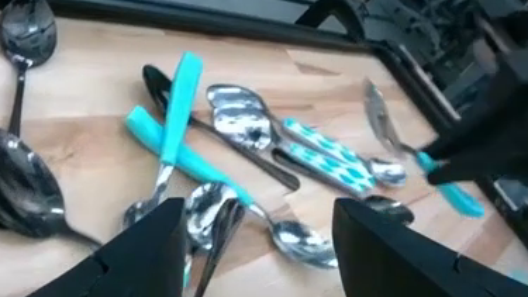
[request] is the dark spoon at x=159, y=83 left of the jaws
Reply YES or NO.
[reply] YES
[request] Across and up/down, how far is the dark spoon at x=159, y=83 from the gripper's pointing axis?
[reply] Move 5.5 centimeters left and 2.2 centimeters down.
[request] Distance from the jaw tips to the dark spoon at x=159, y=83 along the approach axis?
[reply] About 24.0 centimeters, forward only.
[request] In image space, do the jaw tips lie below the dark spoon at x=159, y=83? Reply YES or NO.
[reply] YES.
